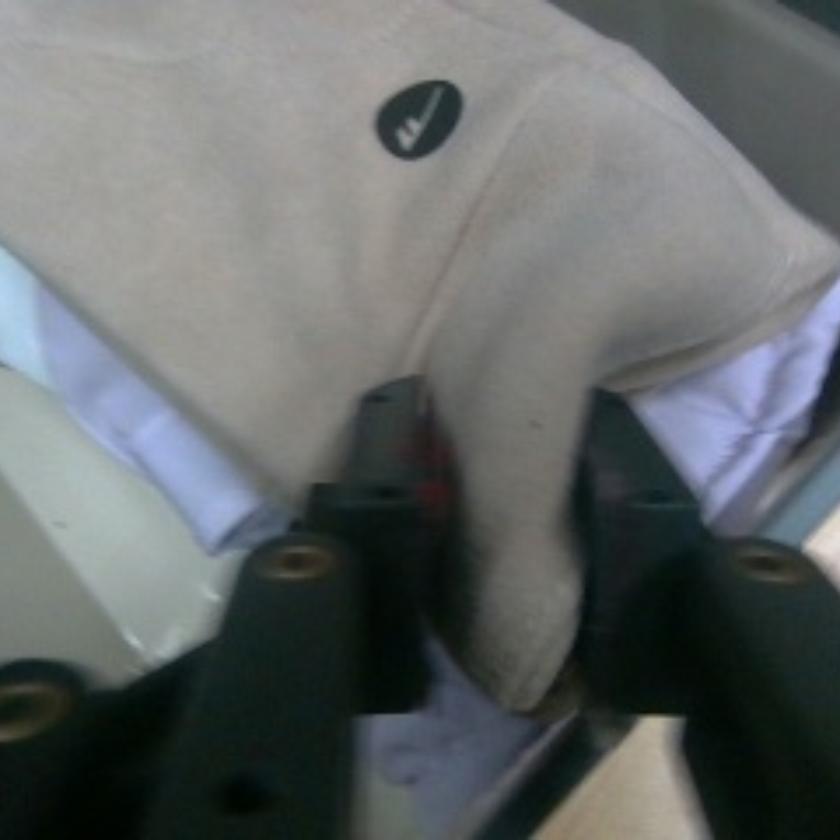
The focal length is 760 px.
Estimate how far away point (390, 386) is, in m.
0.102
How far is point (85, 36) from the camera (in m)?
0.119
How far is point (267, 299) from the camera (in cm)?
10.6
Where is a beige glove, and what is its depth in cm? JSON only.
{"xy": [320, 222], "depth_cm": 10.9}
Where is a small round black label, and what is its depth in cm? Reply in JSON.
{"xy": [418, 113], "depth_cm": 11.4}
